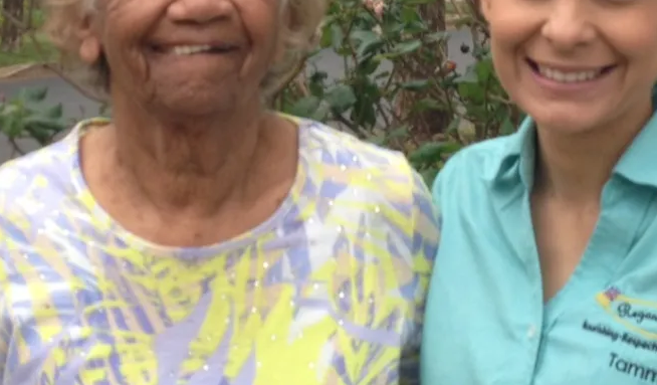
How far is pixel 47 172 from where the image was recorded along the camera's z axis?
201 cm

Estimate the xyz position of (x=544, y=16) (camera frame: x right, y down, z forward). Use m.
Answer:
(0.25, -0.20, 1.60)

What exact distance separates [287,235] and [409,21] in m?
1.28

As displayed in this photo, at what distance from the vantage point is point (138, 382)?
188cm

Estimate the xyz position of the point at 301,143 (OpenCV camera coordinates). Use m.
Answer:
(-0.04, -0.07, 2.08)

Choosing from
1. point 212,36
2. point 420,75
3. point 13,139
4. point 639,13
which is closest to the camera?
point 639,13

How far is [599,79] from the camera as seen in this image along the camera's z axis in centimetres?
160

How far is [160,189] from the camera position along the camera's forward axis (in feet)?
6.53

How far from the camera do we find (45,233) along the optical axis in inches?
76.3

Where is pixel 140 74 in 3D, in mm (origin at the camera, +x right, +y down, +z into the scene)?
(-252, -158, 1895)

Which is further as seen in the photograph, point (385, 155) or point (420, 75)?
point (420, 75)

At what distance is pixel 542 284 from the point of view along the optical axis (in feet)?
5.50

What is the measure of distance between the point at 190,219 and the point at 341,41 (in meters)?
1.33

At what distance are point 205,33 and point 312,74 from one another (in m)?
1.27

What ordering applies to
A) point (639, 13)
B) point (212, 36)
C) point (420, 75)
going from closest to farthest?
point (639, 13) → point (212, 36) → point (420, 75)

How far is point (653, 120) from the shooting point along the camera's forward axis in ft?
5.46

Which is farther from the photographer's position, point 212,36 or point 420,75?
point 420,75

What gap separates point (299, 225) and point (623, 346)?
1.87ft

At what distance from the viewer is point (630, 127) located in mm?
1673

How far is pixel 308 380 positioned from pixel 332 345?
58mm

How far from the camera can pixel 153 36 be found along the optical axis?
1.87m

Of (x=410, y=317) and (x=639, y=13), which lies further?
(x=410, y=317)

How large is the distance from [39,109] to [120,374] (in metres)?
1.05
